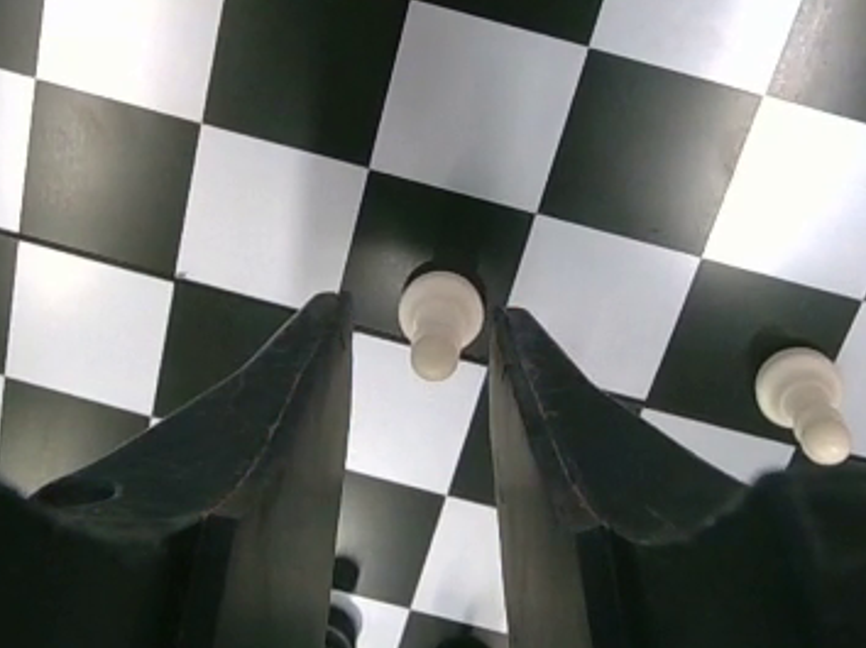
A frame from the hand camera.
* **depth reading for the small cream plastic pawn at x=798, y=382 (cm):** 17.4
* **the chessboard at x=162, y=11 ↔ the small cream plastic pawn at x=798, y=382 distance (cm):** 13.2
* **the chessboard z-depth (cm):** 16.8
